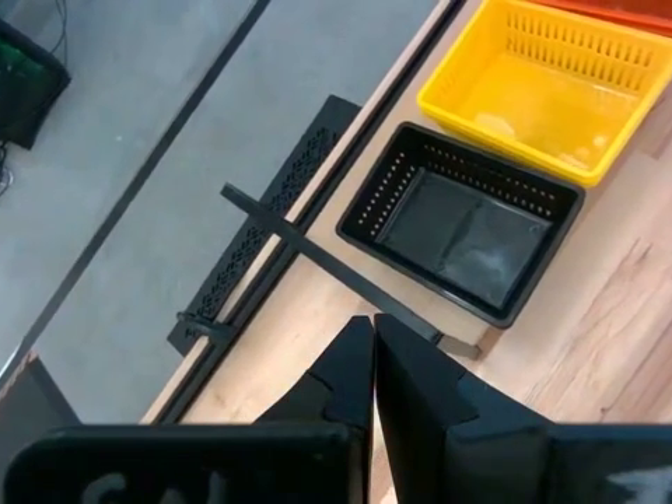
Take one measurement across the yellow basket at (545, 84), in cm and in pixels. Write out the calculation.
Actual span: about 15.5 cm
Edge pixels: (455, 43), (643, 118)
Span in pixels = sqrt((643 - 455)^2 + (118 - 43)^2) = 202 px
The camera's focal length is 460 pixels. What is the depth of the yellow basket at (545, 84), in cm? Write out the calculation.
Depth = focal length * actual span / span in pixels = 460 * 15.5 / 202 = 35.3 cm
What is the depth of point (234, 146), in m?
1.80
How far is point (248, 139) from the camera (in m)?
1.78
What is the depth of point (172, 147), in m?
1.96
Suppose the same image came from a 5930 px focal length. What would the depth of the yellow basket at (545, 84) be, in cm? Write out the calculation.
Depth = focal length * actual span / span in pixels = 5930 * 15.5 / 202 = 455.0 cm
